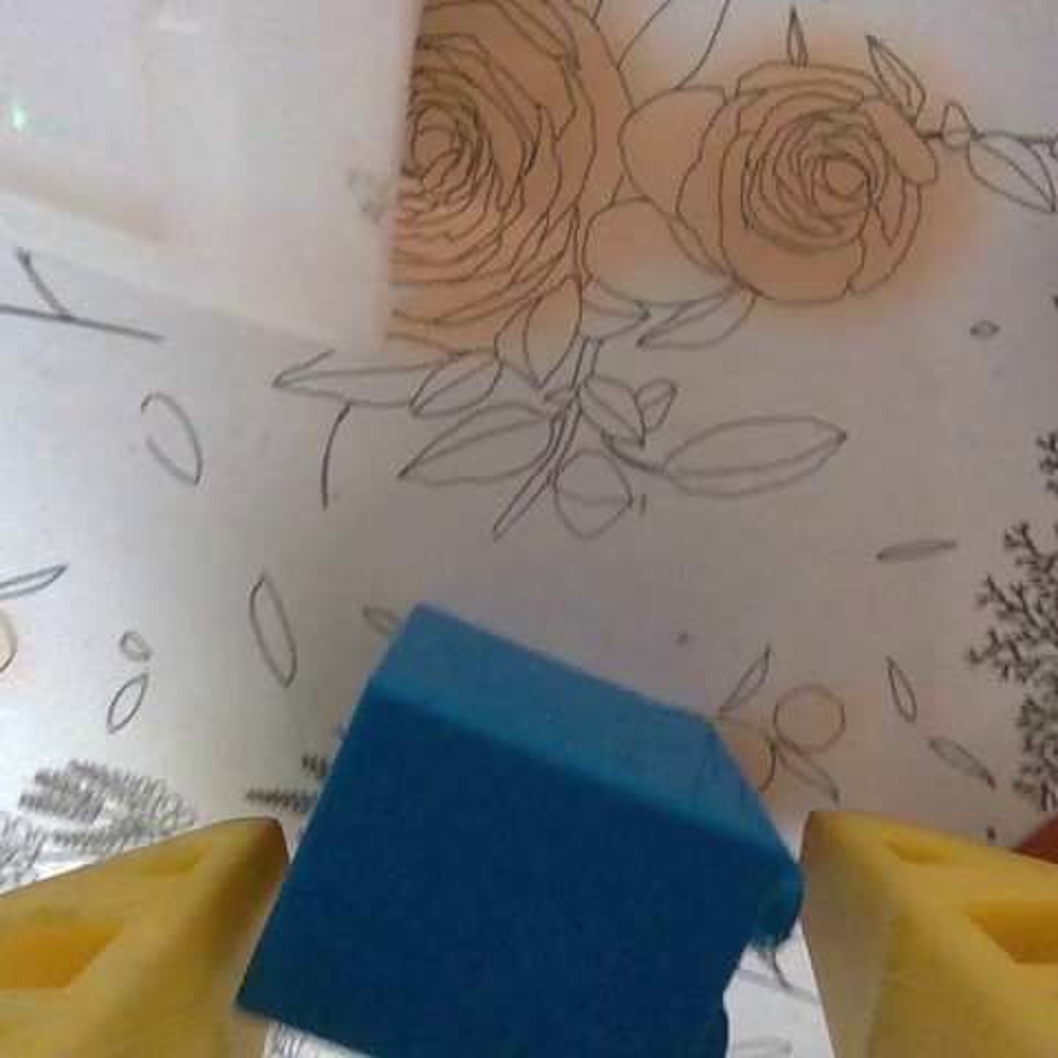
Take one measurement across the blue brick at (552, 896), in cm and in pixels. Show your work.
Physical size ≈ 3.8 cm
Opposite edges: (318, 801), (733, 970)
Apparent size = √((733 - 318)² + (970 - 801)²) = 448 px
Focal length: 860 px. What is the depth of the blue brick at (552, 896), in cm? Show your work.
Depth = focal length · physical size / apparent size = 860 · 3.8 / 448 = 7.3 cm
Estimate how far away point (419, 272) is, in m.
0.095
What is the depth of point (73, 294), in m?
0.095
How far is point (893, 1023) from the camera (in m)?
0.071
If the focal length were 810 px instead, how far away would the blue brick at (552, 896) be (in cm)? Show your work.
Depth = focal length · physical size / apparent size = 810 · 3.8 / 448 = 6.9 cm
